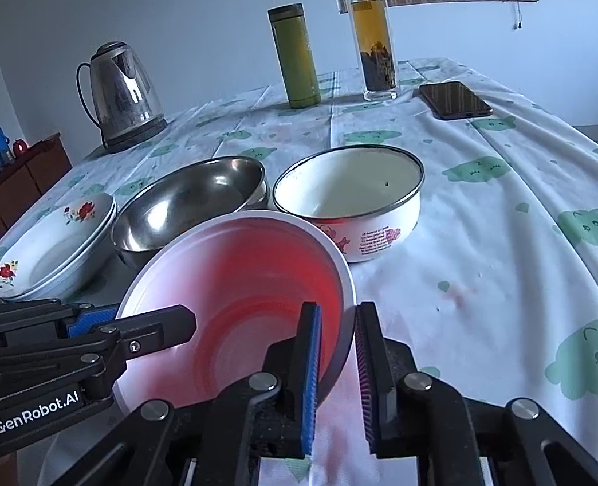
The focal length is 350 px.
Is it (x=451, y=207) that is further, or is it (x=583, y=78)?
(x=583, y=78)

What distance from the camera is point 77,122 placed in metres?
2.05

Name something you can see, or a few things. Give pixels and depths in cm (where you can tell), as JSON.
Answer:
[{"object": "steel bowl", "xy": [193, 200], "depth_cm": 29.4}, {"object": "phone", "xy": [455, 101], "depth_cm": 43.9}, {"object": "green flask", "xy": [294, 55], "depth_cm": 53.7}, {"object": "white enamel bowl", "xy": [350, 200], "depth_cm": 28.9}, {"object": "glass tea bottle", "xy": [373, 35]}, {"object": "steel kettle", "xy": [123, 95], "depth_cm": 67.0}]

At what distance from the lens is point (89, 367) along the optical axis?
0.10 m

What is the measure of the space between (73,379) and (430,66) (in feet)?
2.65

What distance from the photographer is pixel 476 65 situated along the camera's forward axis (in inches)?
63.85

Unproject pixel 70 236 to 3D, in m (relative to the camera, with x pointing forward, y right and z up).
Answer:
(0.368, -0.284, 0.003)

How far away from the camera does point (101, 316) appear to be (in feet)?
0.50

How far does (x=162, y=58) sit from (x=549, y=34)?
231.3cm

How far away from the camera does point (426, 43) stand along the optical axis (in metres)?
1.61

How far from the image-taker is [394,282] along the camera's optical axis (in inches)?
8.46

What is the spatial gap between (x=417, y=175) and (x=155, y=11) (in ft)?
6.83

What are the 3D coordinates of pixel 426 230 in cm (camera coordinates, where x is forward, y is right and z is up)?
(24.6, 9.3, 0.8)

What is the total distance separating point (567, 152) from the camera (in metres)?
0.28

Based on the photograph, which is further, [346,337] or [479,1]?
[479,1]

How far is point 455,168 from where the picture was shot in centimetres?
30.8

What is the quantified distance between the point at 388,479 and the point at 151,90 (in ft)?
2.77

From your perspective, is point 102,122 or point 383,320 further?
point 102,122
